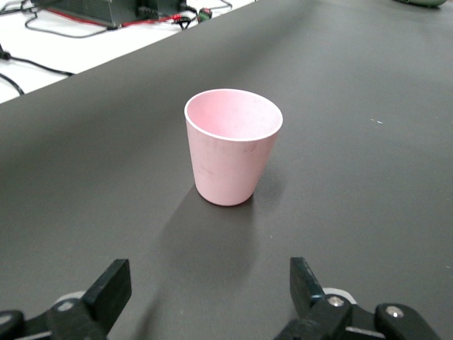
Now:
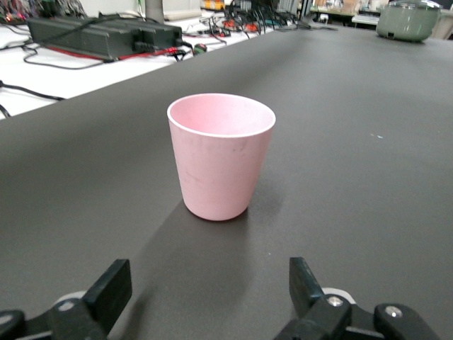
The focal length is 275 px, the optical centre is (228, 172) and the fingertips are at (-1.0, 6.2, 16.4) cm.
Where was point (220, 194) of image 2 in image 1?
[230, 185]
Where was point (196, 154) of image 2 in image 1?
[211, 152]
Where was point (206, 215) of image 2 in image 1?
[216, 201]
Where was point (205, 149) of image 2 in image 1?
[219, 150]
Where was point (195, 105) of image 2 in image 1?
[209, 102]
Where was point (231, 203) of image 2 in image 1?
[239, 192]
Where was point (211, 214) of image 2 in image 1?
[221, 201]
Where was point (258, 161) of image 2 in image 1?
[265, 157]
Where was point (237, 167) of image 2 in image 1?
[246, 164]
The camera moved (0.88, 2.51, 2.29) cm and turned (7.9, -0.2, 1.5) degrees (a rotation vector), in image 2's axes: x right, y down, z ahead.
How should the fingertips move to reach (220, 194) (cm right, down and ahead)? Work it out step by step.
In image 1: (230, 185)
Lens distortion: small
Corrected for the turn = (230, 185) rotated by (-7.9, 0.2, -1.5) degrees = (232, 223)
Parallax in y = 223 - 194 = 29 px
Pixels from centre = 223 - 172 = 51 px
Depth = (focal length * move down - pixels from centre * move ahead) / parallax = (275 * 2.51 - 51 * 2.29) / 29 = (690.25 - 116.79) / 29 = 573.46 / 29 = 19.8 cm
Right of the camera = (x - centre x) * depth / focal length = (220 - 228) * 19.8 / 275 = -0.6 cm
Down from the camera = (y - centre y) * depth / focal length = (194 - 172) * 19.8 / 275 = 1.6 cm
From the fingertips = (right, down, depth) - fingertips = (-0.6, 1.6, 19.8) - (-1.0, 6.2, 16.4) = (0.4, -4.6, 3.4) cm
If I closed now, would that point be between the fingertips? no
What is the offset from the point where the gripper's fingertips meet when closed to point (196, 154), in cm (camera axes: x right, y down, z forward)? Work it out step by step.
In image 1: (211, 152)
Lens distortion: small
Corrected for the turn = (211, 152) rotated by (-7.9, 0.2, -1.5) degrees = (212, 190)
Parallax in y = 190 - 154 = 36 px
Pixels from centre = 190 - 172 = 18 px
Depth = (focal length * move down - pixels from centre * move ahead) / parallax = (275 * 2.51 - 18 * 2.29) / 36 = (690.25 - 41.22) / 36 = 649.03 / 36 = 18.0 cm
Right of the camera = (x - centre x) * depth / focal length = (196 - 228) * 18.0 / 275 = -2.1 cm
Down from the camera = (y - centre y) * depth / focal length = (154 - 172) * 18.0 / 275 = -1.2 cm
From the fingertips = (right, down, depth) - fingertips = (-2.1, -1.2, 18.0) - (-1.0, 6.2, 16.4) = (-1.1, -7.4, 1.6) cm
If I closed now, would that point be between the fingertips? no
